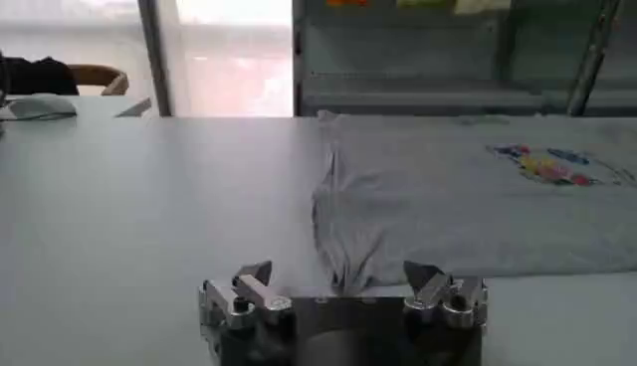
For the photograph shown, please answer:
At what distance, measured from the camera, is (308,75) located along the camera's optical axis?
4.718ft

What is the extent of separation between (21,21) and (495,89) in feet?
7.029

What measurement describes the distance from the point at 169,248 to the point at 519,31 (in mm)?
1603

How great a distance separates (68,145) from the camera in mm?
480

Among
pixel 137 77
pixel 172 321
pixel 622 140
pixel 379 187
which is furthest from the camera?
pixel 137 77

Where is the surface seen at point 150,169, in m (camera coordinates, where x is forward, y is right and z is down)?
(0.415, -0.211, -0.018)

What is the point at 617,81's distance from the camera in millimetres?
1518

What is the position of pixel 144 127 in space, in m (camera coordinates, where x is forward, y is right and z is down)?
(0.555, -0.292, -0.095)

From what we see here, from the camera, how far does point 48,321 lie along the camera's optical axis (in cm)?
21.4

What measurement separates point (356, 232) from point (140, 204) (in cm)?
22.5

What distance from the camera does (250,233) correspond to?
0.302m

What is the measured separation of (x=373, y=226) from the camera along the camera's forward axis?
30.8 centimetres

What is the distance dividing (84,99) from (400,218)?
0.755 metres

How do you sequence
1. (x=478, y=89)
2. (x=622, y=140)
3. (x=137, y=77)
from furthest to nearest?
(x=137, y=77)
(x=478, y=89)
(x=622, y=140)

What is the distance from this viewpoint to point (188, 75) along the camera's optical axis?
1.656 metres

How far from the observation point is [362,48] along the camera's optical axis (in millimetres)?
1420

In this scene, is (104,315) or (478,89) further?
(478,89)

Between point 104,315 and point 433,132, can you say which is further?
point 433,132

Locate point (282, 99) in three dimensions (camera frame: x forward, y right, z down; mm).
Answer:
(1715, -181, -438)

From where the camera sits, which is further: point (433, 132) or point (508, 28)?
point (508, 28)

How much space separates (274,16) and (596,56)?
1.259m

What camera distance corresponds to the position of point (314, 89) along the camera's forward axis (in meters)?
1.210

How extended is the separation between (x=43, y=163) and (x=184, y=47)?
54.08 inches
